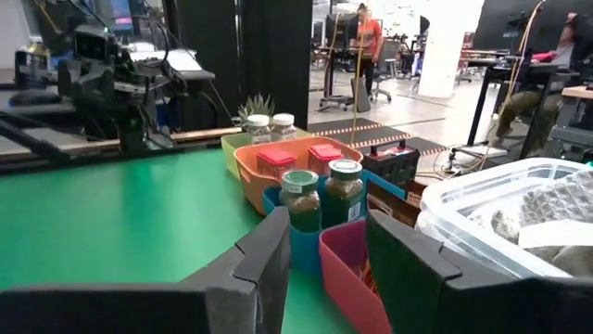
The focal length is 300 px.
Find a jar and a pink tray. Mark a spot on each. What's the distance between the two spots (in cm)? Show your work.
Jar: pixel (299, 196), depth: about 35.2 cm
Pink tray: pixel (343, 244), depth: about 34.9 cm
Gap in the image plane: about 7.5 cm
Depth gap = 35.2 - 34.9 = 0.3 cm
Total distance = sqrt(gap in the image plane^2 + depth gap^2) = sqrt(7.5^2 + 0.3^2) = 7.5 cm
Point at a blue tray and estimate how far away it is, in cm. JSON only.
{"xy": [306, 261], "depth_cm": 34.8}
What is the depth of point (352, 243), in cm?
35.6
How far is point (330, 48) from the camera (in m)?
4.774
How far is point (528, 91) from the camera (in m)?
2.594
